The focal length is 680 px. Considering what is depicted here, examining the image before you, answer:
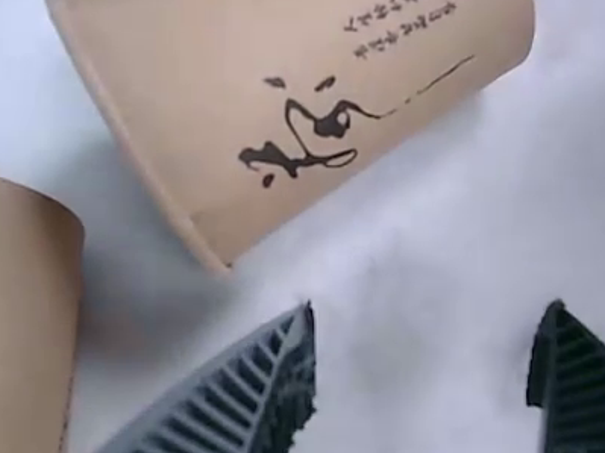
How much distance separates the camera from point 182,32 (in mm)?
118

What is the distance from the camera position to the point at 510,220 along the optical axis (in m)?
0.161

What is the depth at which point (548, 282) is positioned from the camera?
15.5 centimetres

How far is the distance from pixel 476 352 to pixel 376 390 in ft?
0.082

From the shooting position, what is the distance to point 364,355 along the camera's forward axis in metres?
0.164

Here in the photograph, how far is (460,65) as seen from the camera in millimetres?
136

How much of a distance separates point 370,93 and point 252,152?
2.6 centimetres

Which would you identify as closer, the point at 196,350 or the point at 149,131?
the point at 149,131

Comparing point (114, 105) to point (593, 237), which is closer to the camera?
point (114, 105)

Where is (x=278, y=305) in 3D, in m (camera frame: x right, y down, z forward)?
(-0.006, 0.020, 0.174)

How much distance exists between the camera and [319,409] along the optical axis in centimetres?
16.4

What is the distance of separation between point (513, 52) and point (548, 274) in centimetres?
5.1

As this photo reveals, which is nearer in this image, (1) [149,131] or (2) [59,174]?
(1) [149,131]

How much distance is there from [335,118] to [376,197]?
0.161 ft

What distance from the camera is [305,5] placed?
122 millimetres

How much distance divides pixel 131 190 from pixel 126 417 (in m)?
0.062

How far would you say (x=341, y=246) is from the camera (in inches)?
6.81

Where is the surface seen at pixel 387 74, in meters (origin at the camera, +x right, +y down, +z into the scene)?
(0.016, -0.029, 0.129)

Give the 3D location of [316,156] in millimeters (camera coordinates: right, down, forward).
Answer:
(3, -13, 130)

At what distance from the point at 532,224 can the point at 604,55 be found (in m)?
0.046

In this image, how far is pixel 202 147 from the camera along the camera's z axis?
11.9 centimetres
